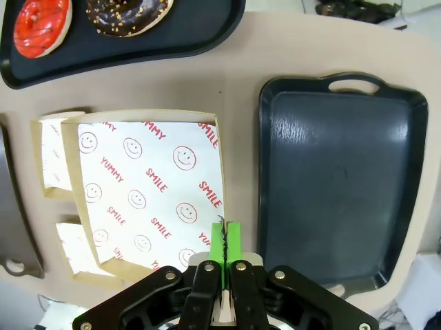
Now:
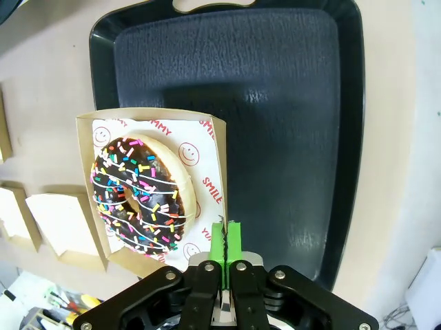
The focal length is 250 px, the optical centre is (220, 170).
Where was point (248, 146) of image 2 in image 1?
[357, 185]
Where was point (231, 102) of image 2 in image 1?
[352, 156]
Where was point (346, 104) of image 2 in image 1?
[411, 158]
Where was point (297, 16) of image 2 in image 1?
[392, 102]
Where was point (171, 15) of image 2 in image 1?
[321, 87]
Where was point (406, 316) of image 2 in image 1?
[397, 316]
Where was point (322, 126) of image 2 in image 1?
[396, 171]
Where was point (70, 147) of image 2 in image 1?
hidden
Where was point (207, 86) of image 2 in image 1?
[339, 144]
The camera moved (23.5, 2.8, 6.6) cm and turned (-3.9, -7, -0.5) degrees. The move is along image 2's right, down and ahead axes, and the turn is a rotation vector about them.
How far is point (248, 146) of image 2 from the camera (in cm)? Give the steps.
Match in image 1: (357, 185)
Lens distortion: too large to triangulate
Depth by eye ≈ 27.0 cm
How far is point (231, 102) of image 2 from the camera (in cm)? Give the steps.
Match in image 1: (352, 156)
Lens distortion: too large to triangulate
Depth by eye ≈ 25.6 cm
